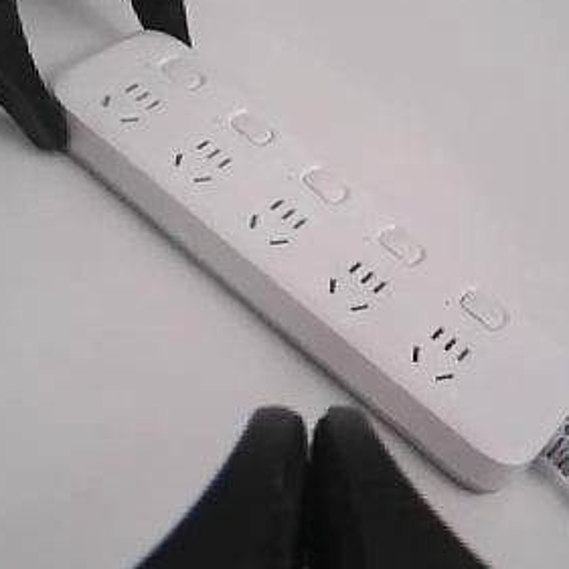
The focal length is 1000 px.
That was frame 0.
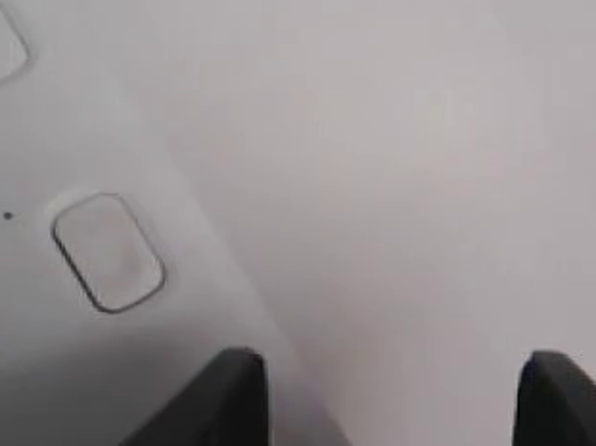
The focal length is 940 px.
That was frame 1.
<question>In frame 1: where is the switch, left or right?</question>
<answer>Left</answer>
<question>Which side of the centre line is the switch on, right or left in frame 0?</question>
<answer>Right</answer>
